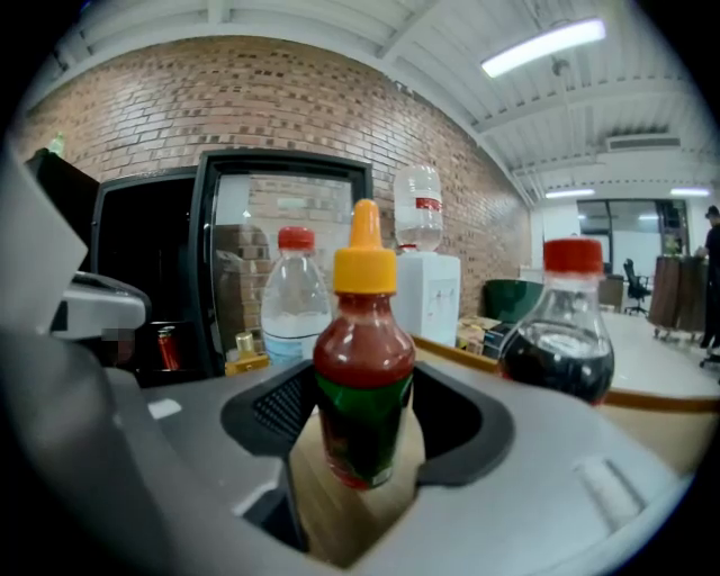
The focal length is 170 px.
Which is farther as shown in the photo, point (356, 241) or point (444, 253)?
point (444, 253)

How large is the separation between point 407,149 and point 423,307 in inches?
43.44

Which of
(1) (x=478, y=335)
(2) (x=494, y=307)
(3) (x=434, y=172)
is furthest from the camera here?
(2) (x=494, y=307)

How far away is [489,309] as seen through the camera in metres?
1.544

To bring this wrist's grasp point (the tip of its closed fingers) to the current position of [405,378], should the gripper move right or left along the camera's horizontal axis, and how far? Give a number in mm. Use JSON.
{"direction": "right", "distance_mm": 32}

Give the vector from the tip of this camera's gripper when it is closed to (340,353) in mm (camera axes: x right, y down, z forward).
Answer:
(-4, -15, -21)

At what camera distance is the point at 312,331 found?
0.127m

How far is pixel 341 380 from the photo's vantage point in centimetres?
8.2

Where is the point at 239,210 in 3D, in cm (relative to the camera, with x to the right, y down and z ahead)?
(-24.6, -14.3, 28.4)

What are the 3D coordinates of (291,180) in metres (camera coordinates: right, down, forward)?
(-0.149, -0.217, 0.318)

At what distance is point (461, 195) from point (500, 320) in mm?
1305

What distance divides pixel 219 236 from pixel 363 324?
0.350 metres

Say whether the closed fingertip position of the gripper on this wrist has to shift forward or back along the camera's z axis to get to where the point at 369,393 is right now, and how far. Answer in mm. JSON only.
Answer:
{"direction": "back", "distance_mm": 26}

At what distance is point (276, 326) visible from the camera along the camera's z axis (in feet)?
0.404

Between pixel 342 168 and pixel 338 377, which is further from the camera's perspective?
pixel 342 168

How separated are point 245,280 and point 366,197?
0.309 metres

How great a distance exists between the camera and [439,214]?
74.1cm

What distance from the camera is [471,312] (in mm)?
1531

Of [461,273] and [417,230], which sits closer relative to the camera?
[417,230]

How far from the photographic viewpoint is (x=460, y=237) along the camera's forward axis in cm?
134.1

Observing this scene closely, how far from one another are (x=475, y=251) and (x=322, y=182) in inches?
65.92

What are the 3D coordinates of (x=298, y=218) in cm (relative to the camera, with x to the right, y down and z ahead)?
(-13.3, -13.4, 33.6)

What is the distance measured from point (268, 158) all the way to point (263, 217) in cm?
12.4

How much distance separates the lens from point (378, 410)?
0.082 meters

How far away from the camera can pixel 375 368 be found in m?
0.080

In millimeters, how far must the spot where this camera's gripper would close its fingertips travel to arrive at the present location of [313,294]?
59

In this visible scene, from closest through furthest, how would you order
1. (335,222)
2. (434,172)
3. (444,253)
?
(335,222)
(434,172)
(444,253)
